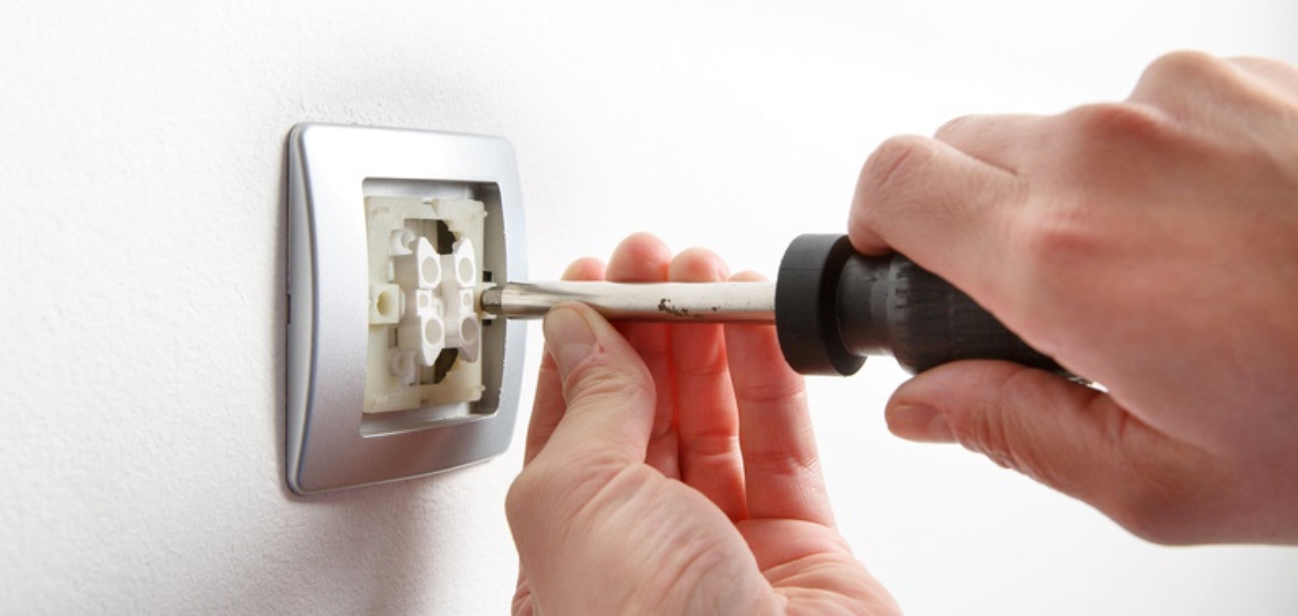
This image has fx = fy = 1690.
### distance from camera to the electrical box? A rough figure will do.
41 cm

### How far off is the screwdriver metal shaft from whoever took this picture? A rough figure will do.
42 cm

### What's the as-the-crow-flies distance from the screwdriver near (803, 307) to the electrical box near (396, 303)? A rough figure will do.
11 cm

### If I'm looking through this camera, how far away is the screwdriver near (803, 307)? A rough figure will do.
37 cm

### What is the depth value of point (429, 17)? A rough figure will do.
43 cm

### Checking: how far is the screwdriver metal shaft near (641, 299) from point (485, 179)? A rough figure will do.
6 cm

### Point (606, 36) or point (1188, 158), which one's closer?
point (1188, 158)

